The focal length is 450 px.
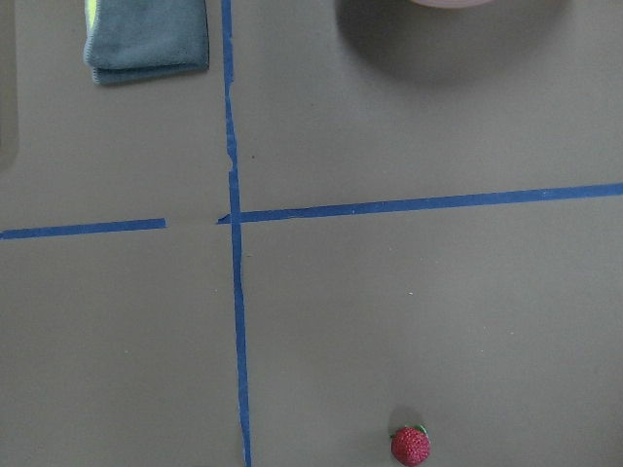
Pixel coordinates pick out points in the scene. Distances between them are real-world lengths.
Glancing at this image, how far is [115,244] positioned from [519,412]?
15.98 inches

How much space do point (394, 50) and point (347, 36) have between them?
46mm

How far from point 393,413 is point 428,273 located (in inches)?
5.09

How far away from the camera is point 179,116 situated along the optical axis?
443 mm

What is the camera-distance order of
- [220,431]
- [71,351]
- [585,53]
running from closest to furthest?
[585,53] < [220,431] < [71,351]

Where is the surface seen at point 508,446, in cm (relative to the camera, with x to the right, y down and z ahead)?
(16.8, 18.4, 38.6)

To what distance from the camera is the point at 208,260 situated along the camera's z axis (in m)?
0.43

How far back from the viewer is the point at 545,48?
1.279 ft

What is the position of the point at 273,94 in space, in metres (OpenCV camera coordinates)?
(-0.038, -0.131, 0.428)

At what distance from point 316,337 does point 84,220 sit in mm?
263

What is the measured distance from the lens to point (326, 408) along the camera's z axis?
0.41m

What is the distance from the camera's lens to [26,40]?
47.3 cm

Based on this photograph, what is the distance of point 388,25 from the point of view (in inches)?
16.22

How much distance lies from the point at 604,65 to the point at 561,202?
0.403 feet

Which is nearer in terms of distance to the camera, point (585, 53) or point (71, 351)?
point (585, 53)

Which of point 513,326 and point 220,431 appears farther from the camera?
point 220,431

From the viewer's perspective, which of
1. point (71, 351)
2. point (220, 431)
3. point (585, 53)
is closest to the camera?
point (585, 53)

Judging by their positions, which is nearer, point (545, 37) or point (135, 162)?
point (545, 37)

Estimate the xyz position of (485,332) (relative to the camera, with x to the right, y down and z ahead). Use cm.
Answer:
(15.0, 8.7, 39.2)

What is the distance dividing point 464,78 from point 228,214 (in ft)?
0.82

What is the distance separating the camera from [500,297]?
1.281ft

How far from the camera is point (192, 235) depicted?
0.44 m

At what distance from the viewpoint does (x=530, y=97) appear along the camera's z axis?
39.1cm
